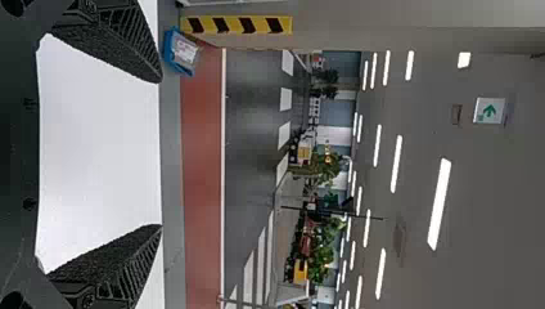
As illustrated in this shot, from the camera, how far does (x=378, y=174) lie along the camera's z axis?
795.5 cm

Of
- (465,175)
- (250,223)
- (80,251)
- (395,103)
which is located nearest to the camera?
(80,251)

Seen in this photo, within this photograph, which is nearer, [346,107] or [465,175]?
[465,175]

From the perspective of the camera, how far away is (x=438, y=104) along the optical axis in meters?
4.117

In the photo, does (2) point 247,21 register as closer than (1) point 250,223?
Yes

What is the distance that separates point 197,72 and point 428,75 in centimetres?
401.0

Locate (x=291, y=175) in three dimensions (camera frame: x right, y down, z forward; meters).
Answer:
(0.584, 0.709, 8.846)

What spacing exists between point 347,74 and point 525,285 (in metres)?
13.242

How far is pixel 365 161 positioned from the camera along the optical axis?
33.930 feet

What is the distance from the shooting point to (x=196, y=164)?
2.528 metres

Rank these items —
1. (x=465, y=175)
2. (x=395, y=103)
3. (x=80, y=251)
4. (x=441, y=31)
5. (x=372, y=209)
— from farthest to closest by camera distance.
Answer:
(x=372, y=209), (x=395, y=103), (x=465, y=175), (x=441, y=31), (x=80, y=251)

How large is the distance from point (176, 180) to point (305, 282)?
679.4cm

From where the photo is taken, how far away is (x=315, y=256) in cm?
1077.1

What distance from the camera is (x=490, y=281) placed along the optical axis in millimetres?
2561

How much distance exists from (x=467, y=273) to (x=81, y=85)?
3763mm

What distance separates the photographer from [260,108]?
15.654 ft

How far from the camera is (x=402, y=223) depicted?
537.0cm

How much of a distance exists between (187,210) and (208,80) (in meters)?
1.218

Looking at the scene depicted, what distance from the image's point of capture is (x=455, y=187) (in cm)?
336.9

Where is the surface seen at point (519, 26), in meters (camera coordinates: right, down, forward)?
(1.408, -0.722, 1.573)

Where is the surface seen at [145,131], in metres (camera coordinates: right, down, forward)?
(-0.195, -0.033, 0.428)

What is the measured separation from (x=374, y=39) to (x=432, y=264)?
334.1 cm
